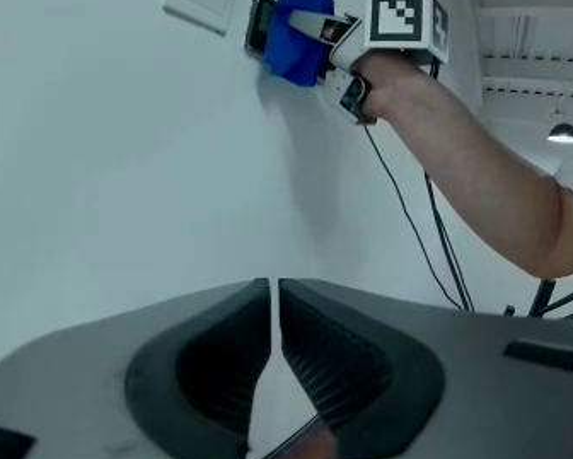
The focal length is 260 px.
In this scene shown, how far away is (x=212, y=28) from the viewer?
0.239 metres

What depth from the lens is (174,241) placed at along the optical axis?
0.313 m

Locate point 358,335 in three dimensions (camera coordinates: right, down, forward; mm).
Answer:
(20, 30, 73)

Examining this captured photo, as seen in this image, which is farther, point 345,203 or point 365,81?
point 345,203

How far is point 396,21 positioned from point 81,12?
32.2cm

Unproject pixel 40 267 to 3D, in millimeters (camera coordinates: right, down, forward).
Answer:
(-247, 56, 207)

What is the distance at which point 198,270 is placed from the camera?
355 mm

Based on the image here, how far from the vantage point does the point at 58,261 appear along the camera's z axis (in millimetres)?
220

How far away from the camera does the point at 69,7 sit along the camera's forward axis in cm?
13.1

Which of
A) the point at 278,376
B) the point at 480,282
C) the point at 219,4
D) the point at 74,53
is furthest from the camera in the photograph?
the point at 480,282

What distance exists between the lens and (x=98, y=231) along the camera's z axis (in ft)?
0.792

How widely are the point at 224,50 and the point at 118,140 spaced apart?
17.6 centimetres

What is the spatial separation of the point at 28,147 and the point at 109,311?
0.206 metres

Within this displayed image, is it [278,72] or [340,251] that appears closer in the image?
[278,72]

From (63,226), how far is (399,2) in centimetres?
41.6

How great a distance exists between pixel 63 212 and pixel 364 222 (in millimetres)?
650

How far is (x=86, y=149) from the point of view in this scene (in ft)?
0.667

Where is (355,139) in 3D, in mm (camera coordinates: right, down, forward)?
(161, -200, 554)

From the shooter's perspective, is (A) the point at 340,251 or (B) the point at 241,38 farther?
(A) the point at 340,251

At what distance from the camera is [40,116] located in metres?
0.160

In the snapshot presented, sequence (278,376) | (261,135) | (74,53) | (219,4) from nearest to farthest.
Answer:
(74,53)
(219,4)
(261,135)
(278,376)

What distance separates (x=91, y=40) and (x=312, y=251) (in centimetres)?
50.8

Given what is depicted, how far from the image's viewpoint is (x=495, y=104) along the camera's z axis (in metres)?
3.011
